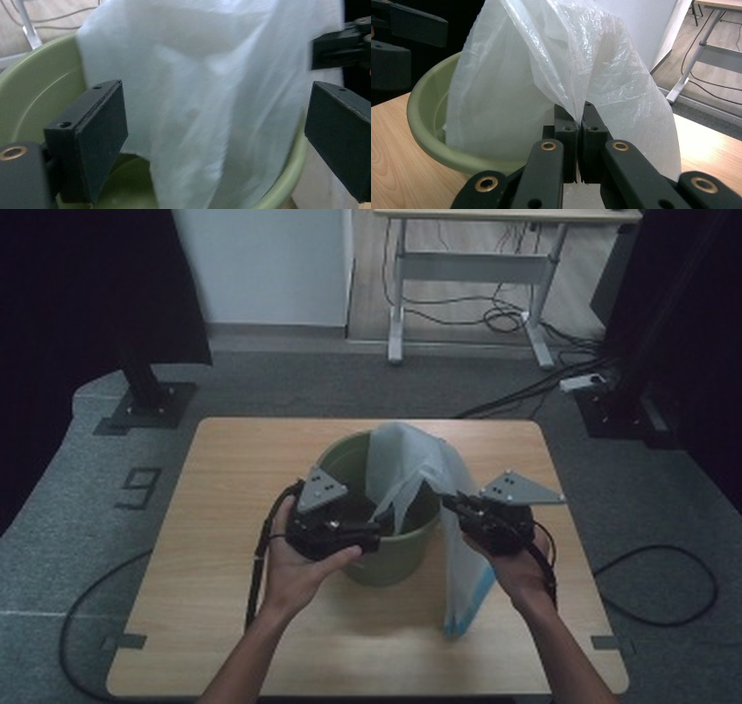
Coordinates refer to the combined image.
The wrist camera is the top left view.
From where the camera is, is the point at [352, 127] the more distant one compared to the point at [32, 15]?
No.
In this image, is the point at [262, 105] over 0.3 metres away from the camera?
No.
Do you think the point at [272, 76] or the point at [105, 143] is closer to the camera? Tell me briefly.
That would be the point at [105, 143].
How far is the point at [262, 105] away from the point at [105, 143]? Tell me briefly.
Best guess: 0.106 metres.
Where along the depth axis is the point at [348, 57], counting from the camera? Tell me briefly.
It's about 0.153 metres away.
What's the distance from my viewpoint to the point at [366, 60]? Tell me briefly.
Roughly 0.148 metres from the viewpoint.
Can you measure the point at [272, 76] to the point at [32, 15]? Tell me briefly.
approx 2.321 metres
